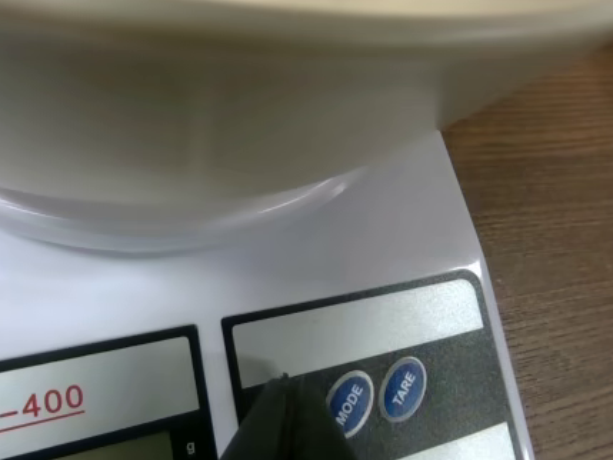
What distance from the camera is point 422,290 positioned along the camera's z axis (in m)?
0.12

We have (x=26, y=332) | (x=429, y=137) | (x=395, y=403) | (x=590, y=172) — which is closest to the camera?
(x=26, y=332)

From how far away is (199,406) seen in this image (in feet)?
0.30

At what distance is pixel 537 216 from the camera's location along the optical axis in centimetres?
16.5

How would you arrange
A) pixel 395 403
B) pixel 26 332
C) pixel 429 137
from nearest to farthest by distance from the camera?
pixel 26 332 < pixel 395 403 < pixel 429 137

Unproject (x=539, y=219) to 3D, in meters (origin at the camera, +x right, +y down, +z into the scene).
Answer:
(0.083, -0.004, 0.165)

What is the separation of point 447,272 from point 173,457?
0.08 metres

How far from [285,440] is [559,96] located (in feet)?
0.61

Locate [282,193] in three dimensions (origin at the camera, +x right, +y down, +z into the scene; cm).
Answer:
(-0.6, -0.9, 11.1)

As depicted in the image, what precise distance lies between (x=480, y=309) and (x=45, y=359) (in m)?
0.10

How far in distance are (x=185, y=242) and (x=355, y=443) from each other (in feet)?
0.19

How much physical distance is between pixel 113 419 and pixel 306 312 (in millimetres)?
44

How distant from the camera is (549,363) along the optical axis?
0.14 m

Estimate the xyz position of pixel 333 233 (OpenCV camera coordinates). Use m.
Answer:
(0.006, 0.001, 0.111)

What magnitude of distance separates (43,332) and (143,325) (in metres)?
0.02

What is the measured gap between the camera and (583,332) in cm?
15.4

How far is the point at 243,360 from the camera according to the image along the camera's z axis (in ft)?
0.32

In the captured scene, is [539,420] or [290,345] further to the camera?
[539,420]

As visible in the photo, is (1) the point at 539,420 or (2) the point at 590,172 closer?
(1) the point at 539,420

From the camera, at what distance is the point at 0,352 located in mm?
82

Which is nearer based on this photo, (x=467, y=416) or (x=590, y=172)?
(x=467, y=416)

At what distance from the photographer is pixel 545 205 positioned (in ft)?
0.55

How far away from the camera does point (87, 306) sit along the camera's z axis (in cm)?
8.9
